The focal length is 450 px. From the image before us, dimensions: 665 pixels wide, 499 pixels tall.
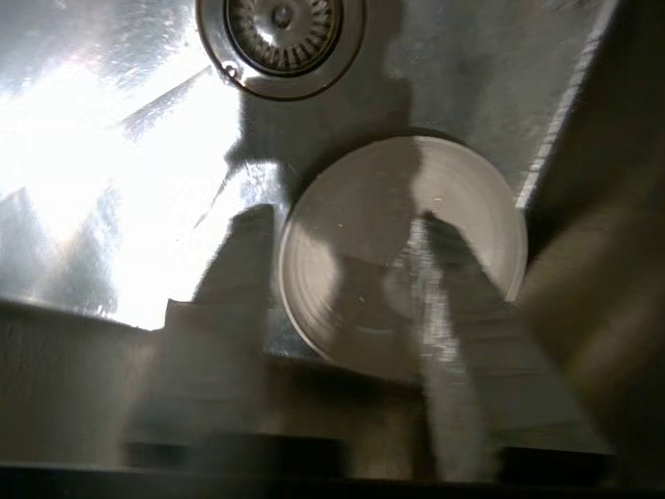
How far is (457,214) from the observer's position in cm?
35.4

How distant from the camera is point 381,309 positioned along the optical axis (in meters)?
0.368

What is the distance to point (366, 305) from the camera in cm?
36.6

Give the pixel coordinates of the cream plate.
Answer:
[355, 229]

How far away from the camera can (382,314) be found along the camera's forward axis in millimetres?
369

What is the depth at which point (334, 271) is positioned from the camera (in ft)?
1.170

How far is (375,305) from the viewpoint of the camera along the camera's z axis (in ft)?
1.205
